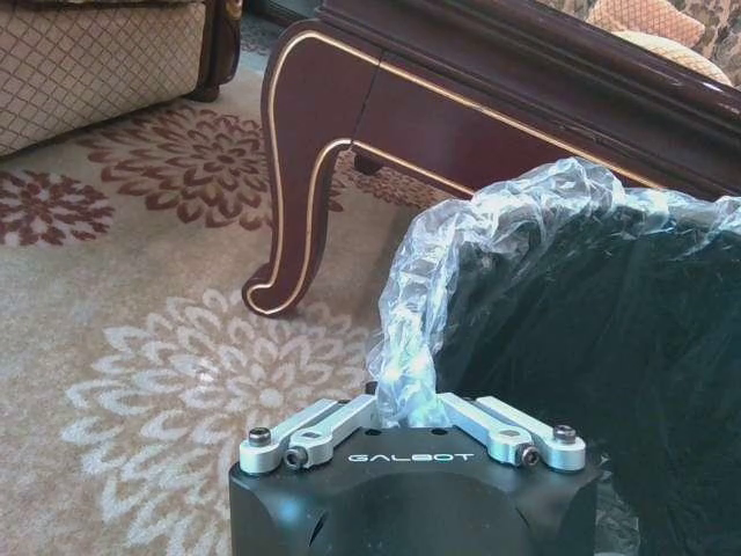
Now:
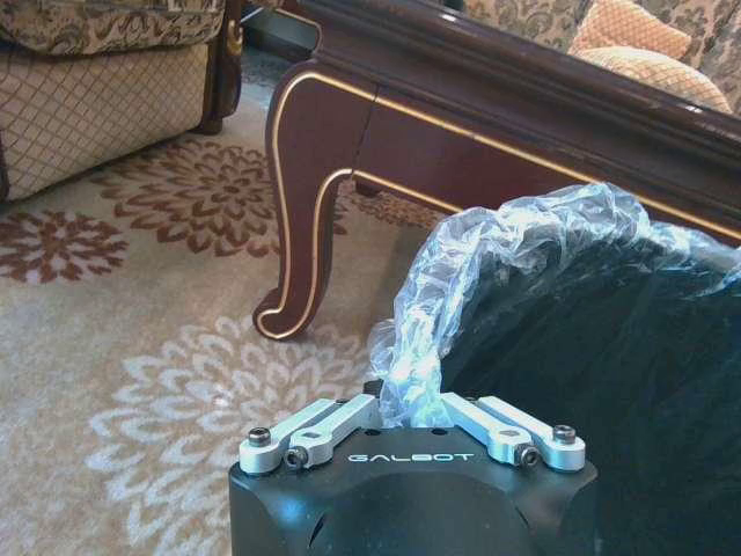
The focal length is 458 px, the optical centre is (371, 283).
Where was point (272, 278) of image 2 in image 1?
[264, 252]
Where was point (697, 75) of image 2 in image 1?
[709, 65]
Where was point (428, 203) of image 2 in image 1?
[431, 179]
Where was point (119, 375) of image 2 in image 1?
[100, 345]
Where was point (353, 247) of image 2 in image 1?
[349, 225]
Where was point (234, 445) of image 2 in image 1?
[217, 423]
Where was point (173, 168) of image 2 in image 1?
[165, 134]
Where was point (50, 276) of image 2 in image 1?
[30, 239]
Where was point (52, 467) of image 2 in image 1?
[24, 438]
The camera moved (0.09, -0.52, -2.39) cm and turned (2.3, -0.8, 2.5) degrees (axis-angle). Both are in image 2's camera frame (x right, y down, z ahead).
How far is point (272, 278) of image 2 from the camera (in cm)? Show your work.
In image 1: (264, 252)
Lens distortion: small
With the camera's turn undone = (264, 252) rotated by (-2.3, 0.8, -2.5) degrees = (270, 275)
Shift in y = 275 − 278 = -3 px, too small to triangulate
Estimated depth ≈ 87.6 cm
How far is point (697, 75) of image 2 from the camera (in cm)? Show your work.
In image 1: (709, 65)
Lens distortion: small
With the camera's turn undone = (709, 65) rotated by (-2.3, 0.8, -2.5) degrees = (703, 71)
Shift in x = 703 − 697 = 6 px, too small to triangulate
Estimated depth ≈ 153.2 cm
